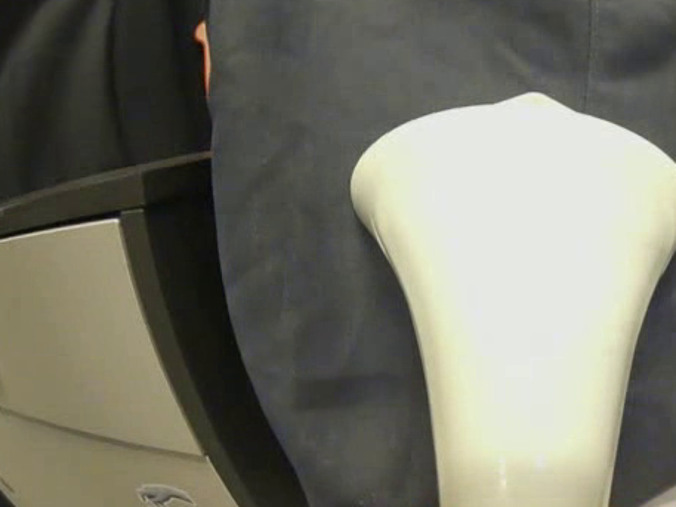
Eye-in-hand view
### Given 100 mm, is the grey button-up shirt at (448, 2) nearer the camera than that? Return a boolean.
False

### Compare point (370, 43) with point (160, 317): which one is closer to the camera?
point (370, 43)

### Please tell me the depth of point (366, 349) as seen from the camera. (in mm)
180

